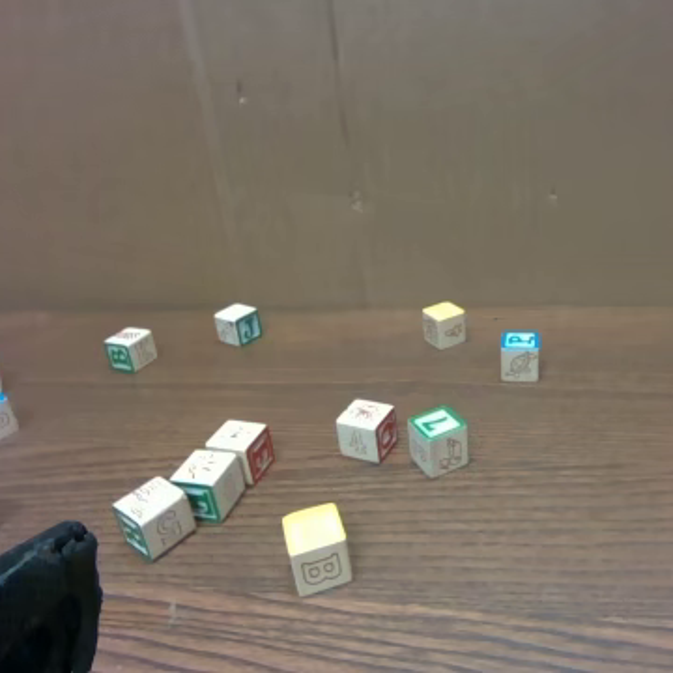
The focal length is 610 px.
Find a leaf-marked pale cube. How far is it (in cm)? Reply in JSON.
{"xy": [313, 526], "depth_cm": 31.9}
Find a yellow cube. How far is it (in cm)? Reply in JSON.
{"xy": [445, 329], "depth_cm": 54.6}
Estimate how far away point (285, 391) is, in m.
0.51
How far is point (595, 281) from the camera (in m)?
0.60
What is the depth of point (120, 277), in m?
0.69
